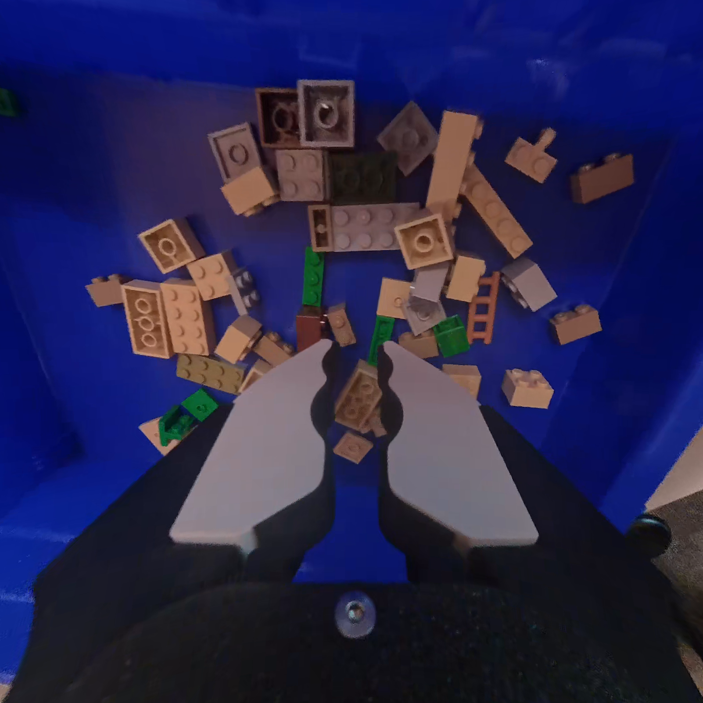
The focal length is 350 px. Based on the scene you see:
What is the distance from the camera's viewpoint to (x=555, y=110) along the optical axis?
4.42 inches

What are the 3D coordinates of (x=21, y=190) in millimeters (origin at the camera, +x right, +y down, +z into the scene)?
(-131, -63, 149)

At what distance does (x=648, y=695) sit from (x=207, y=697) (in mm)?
55

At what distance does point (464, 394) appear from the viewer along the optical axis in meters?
0.098

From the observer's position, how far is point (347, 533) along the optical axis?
0.580ft

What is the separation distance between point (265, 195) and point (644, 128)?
0.417 feet

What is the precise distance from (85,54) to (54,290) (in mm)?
98

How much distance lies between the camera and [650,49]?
0.075 meters

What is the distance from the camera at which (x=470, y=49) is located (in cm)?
8.4

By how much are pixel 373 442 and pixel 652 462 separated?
11.8cm

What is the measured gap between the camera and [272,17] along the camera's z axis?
81 mm

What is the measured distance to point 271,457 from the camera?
0.077m

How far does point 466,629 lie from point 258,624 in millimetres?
28

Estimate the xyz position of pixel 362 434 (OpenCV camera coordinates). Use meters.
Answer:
(0.006, 0.045, 0.186)

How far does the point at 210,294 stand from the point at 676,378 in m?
0.170

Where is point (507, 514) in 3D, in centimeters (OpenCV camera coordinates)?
(3.0, 3.1, 6.5)

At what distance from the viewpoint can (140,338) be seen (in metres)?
0.163

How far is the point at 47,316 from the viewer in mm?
172
